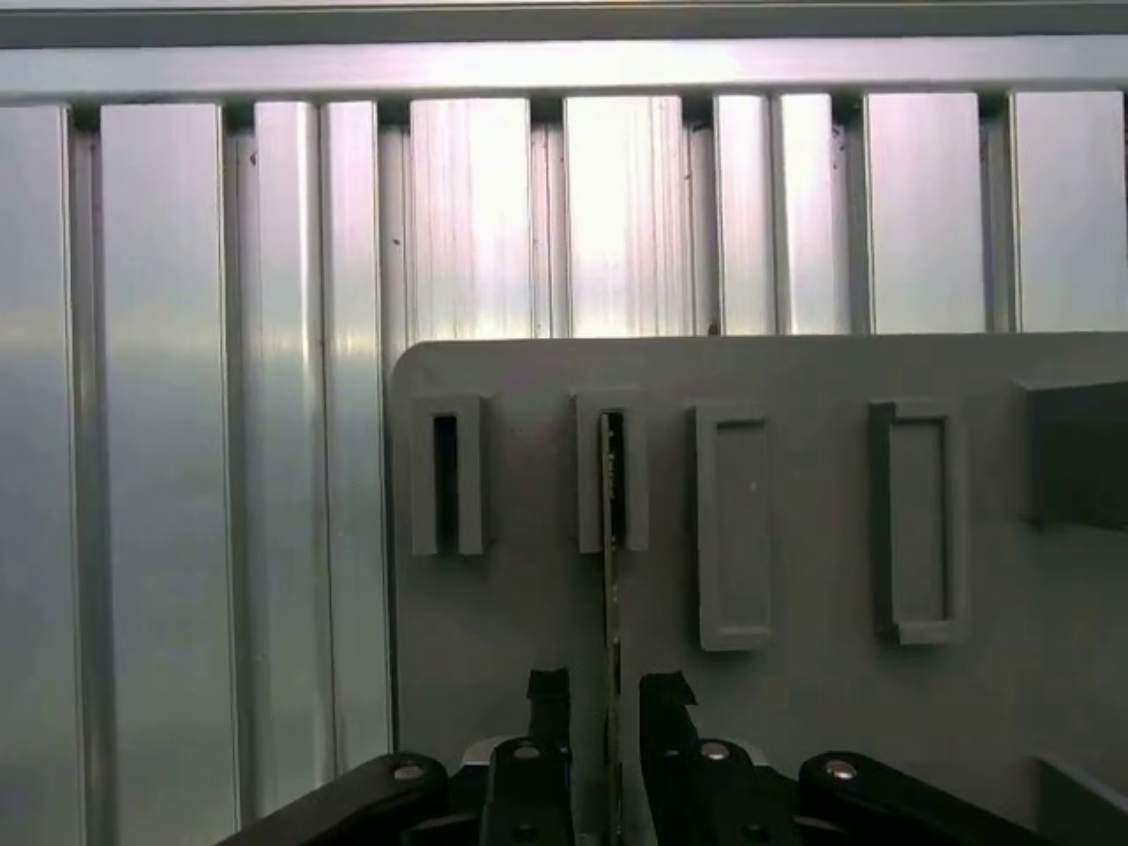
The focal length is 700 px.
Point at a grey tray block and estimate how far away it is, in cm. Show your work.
Position in the image: (1079, 422)
Edges: (1077, 385), (1077, 524)
Apparent size = 524 - 385 = 139 px
True size ≈ 3.2 cm
Depth = focal length · true size / apparent size = 700 · 3.2 / 139 = 16.1 cm
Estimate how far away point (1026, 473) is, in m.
0.17
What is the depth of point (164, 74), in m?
0.18
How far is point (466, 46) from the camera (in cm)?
18.1
